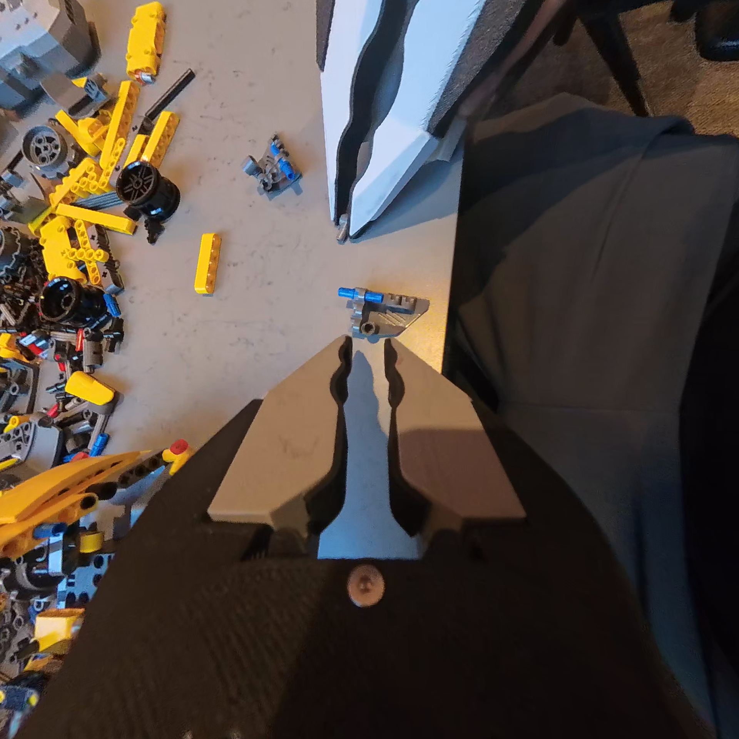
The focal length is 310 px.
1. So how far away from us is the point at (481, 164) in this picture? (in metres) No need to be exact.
0.26
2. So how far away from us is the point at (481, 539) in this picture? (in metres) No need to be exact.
0.06
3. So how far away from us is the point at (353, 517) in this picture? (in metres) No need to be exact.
0.16
